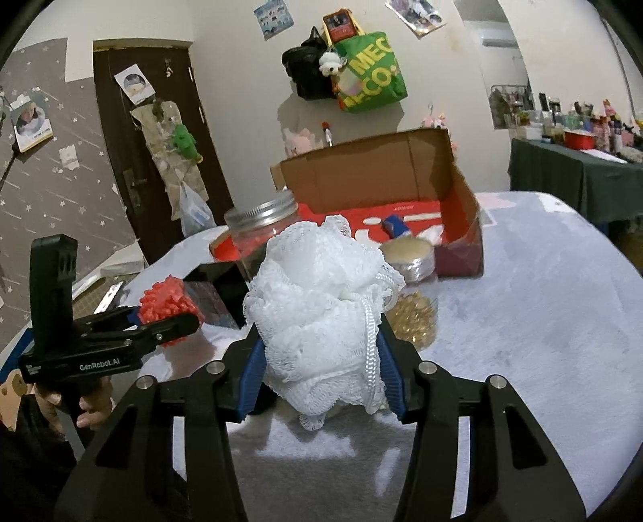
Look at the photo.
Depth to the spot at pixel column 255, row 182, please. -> 161.0 cm
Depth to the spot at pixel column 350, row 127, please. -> 121.6 cm
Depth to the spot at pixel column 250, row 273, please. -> 18.6 cm
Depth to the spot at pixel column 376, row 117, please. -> 114.0 cm
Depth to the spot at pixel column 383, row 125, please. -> 114.7 cm
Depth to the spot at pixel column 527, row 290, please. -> 17.1 cm
